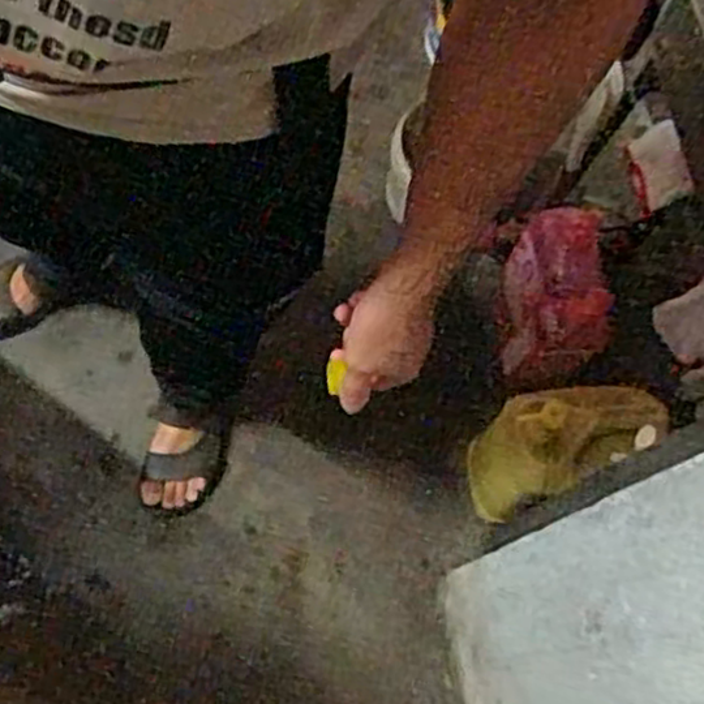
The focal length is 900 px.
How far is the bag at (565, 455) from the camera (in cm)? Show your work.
Opposite edges: (470, 501), (663, 403)
True size ≈ 27.3 cm
Size in pixels = √((663 - 470)² + (501 - 403)²) = 216 px
Distance from the camera = focal length × true size / size in pixels = 900 × 27.3 / 216 = 113.8 cm
